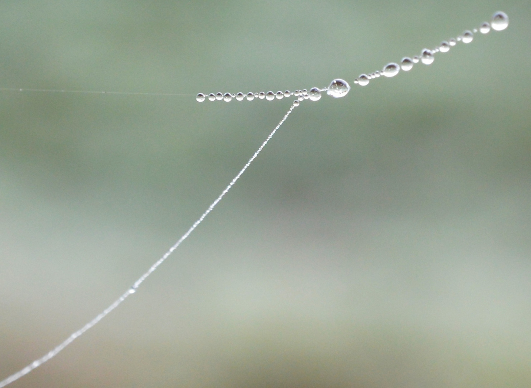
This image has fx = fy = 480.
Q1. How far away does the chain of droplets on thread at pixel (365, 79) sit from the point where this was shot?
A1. Around 3.8 cm.

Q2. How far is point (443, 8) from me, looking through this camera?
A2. Around 4.9 cm.

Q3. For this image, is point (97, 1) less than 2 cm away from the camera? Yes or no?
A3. No.

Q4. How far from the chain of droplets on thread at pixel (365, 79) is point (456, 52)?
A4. Around 1.9 cm.

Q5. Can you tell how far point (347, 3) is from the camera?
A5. Around 5.1 cm.

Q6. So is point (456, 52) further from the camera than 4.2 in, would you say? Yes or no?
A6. No.

